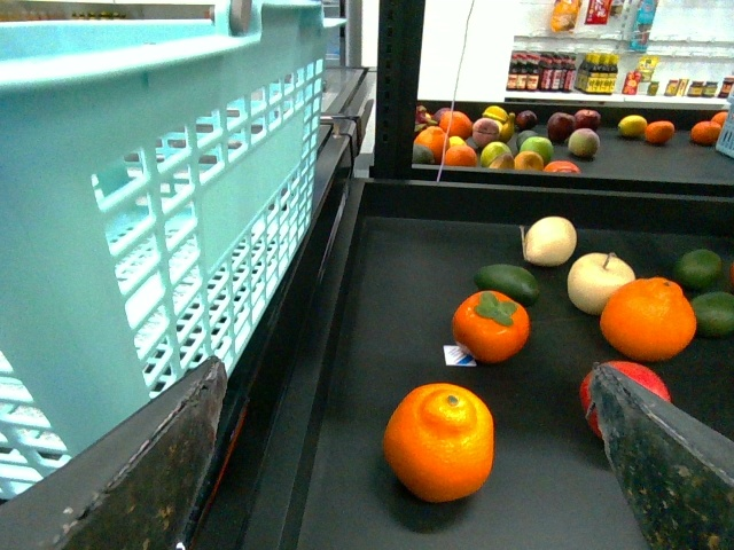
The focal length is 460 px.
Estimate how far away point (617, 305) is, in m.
0.562
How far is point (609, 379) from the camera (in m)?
0.092
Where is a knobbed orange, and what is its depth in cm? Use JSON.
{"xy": [438, 440], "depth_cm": 36.7}
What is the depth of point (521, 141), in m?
1.091
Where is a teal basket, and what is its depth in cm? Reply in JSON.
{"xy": [150, 195], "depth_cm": 16.9}
